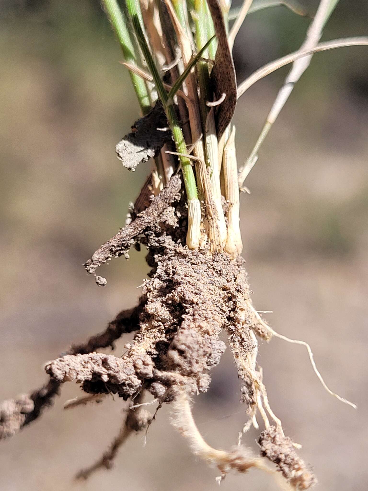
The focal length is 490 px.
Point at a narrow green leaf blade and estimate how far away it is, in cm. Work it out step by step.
Position in the image: (188, 69)
Edge pixels: (168, 98), (213, 35)
Size in the image = √((213 − 168)² + (98 − 35)²) = 77 px
Real size ≈ 1.2 cm
Distance from the camera = focal length × real size ÷ size in the image = 490 × 1.2 ÷ 77 = 7.6 cm
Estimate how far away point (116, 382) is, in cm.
8.1
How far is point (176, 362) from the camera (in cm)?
8.0
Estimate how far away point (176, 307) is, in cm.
8.6
